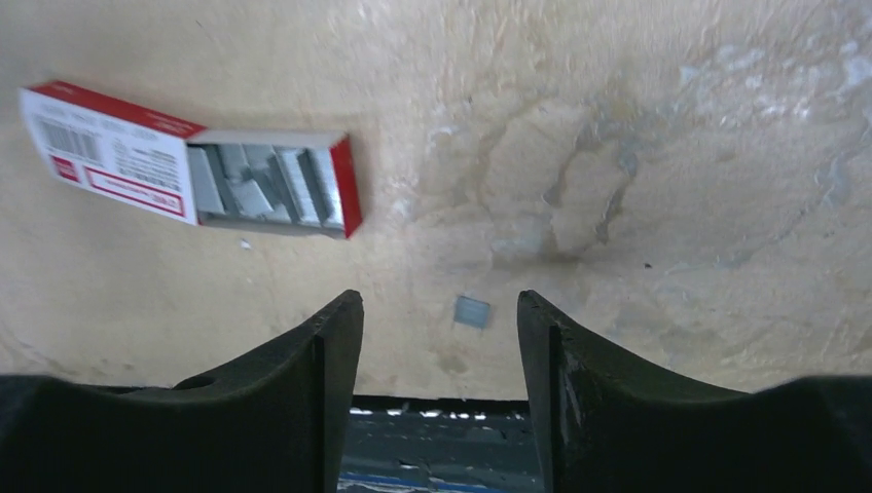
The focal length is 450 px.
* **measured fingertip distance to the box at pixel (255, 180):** 0.080 meters
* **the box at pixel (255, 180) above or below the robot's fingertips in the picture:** above
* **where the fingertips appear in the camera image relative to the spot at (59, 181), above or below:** below
